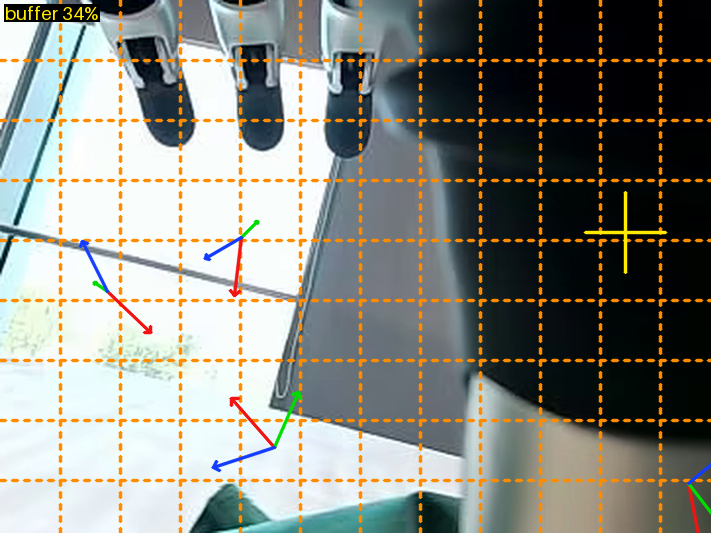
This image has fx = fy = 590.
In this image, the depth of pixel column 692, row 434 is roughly 7.1 cm.
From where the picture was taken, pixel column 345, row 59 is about 17.3 cm away.
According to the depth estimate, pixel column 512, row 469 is 7.4 cm from the camera.
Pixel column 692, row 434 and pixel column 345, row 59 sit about 13.5 cm from each other.
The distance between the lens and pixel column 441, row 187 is 6.9 cm.
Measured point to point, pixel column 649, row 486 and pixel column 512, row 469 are 1.5 cm apart.
